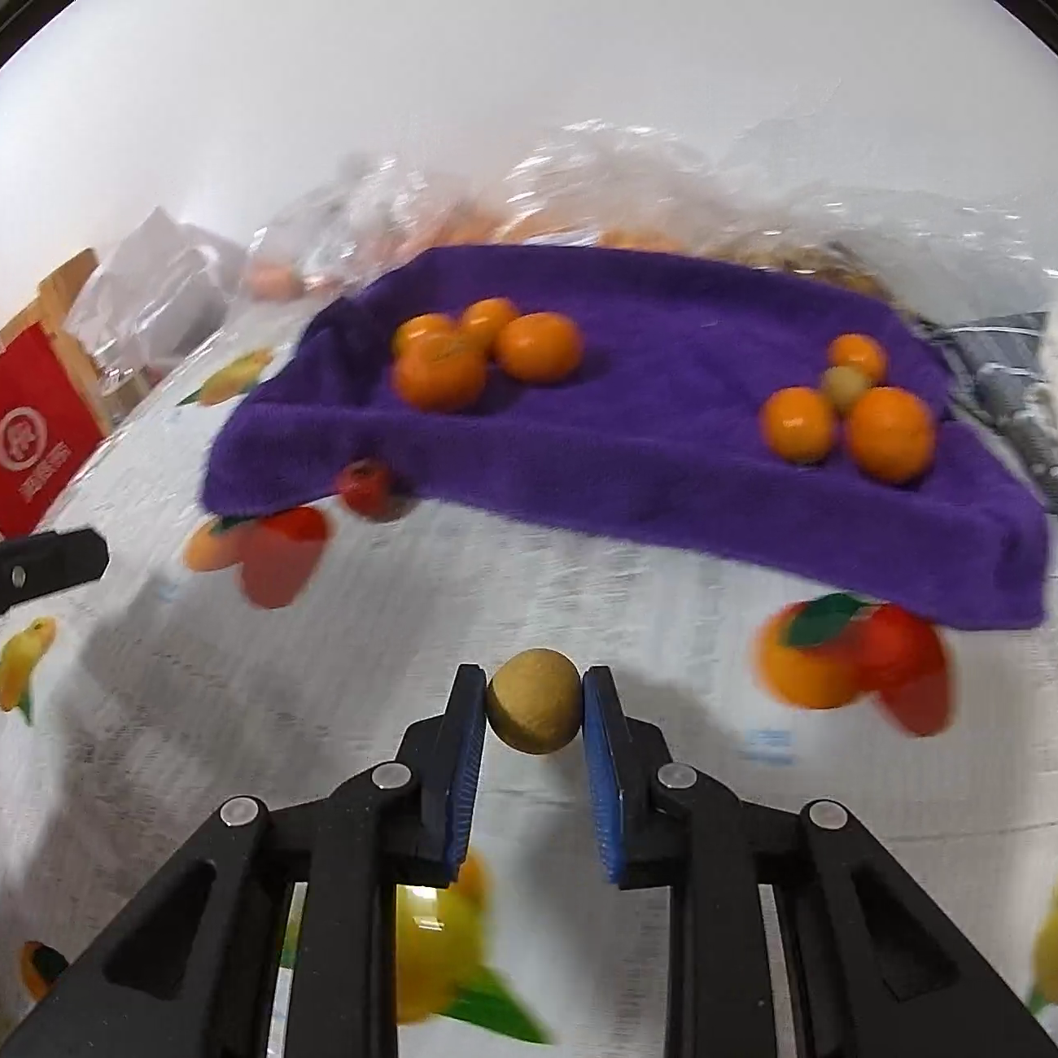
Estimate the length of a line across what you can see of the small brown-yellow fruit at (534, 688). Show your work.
Actual size ≈ 2.5 cm
Opposite edges: (534, 649), (534, 754)
Size in pixels = 754 − 649 = 105 px
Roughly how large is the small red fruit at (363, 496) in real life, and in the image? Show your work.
Actual size ≈ 2.3 cm
Opposite edges: (363, 459), (363, 517)
Size in pixels = 517 − 459 = 58 px
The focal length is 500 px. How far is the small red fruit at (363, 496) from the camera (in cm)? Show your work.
Depth = focal length × actual size ÷ size in pixels = 500 × 2.3 ÷ 58 = 19.8 cm
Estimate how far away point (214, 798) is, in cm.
12.6
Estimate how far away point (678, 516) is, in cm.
16.6
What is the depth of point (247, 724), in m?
0.144
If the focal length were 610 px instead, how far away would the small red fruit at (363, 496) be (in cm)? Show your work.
Depth = focal length × actual size ÷ size in pixels = 610 × 2.3 ÷ 58 = 24.2 cm
